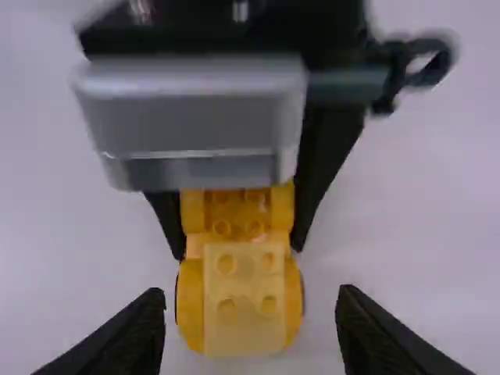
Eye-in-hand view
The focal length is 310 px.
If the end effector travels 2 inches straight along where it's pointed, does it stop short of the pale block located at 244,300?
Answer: no
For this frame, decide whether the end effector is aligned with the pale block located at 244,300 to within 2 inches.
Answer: yes
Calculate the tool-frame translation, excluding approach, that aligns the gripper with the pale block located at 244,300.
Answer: 0.1 inches left, 0.8 inches down
